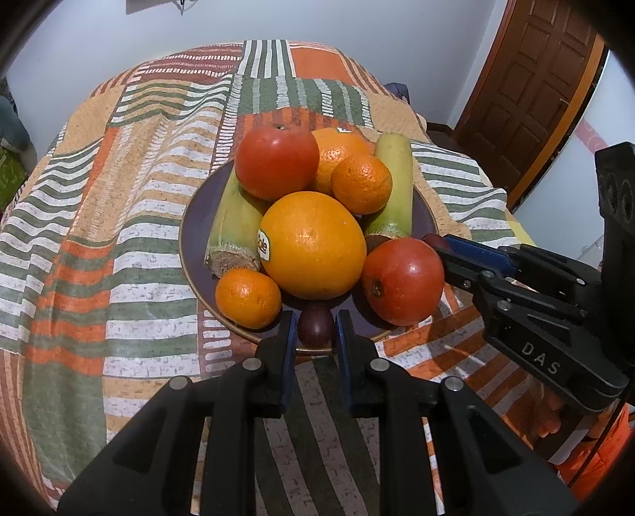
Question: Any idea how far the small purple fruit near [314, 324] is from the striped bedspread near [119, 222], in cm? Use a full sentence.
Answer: The striped bedspread near [119, 222] lies at a distance from the small purple fruit near [314, 324] of about 19.3 cm.

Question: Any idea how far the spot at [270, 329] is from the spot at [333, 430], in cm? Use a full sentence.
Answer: The spot at [333, 430] lies at a distance from the spot at [270, 329] of about 6.6 cm.

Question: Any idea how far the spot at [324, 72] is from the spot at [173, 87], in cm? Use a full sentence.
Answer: The spot at [173, 87] lies at a distance from the spot at [324, 72] of about 26.9 cm.

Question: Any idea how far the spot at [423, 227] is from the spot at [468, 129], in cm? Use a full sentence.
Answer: The spot at [468, 129] lies at a distance from the spot at [423, 227] of about 208.1 cm.

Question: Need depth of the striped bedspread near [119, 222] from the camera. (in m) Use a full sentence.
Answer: The distance from the camera to the striped bedspread near [119, 222] is 0.163 m.

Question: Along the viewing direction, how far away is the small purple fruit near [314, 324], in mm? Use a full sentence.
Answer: Relative to the camera, the small purple fruit near [314, 324] sits at a depth of 117 mm.

